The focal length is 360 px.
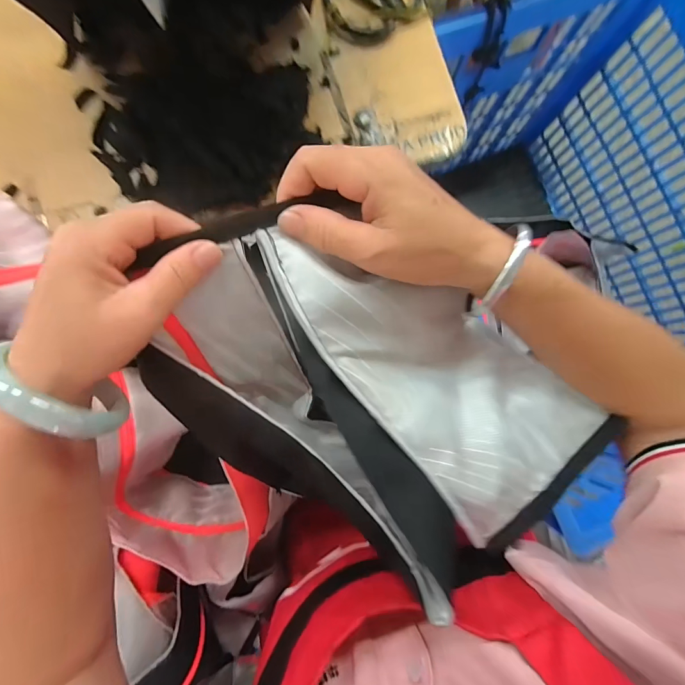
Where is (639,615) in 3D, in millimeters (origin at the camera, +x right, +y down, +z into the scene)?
(171, 157, 207)

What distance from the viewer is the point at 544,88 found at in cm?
82.5

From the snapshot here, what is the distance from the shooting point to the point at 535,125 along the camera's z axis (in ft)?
3.113

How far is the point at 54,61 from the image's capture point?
355 millimetres

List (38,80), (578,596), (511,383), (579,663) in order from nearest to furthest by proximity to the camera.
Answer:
1. (579,663)
2. (578,596)
3. (511,383)
4. (38,80)

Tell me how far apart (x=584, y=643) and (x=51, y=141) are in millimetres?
559

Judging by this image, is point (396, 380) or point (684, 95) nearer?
point (396, 380)

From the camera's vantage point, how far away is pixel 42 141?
1.116 feet

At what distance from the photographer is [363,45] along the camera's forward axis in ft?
1.224

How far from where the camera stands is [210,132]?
33.8 cm

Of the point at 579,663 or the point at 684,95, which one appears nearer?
the point at 579,663

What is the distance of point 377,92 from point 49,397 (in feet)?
1.266

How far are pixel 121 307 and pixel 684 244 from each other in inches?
40.69

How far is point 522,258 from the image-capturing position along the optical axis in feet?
0.670

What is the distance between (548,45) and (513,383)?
794 mm

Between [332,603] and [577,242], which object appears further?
[577,242]

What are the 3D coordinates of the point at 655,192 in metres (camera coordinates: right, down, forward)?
(0.668, -0.321, 0.768)

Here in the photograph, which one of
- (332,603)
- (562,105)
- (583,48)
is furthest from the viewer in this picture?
(562,105)

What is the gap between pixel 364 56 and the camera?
1.221 ft

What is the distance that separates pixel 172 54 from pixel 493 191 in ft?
3.354

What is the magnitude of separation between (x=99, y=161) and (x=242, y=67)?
0.166 meters

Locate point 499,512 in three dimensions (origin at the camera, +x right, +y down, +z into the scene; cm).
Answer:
(11.0, 11.9, 25.2)

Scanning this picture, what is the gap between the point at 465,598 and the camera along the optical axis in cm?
25.0
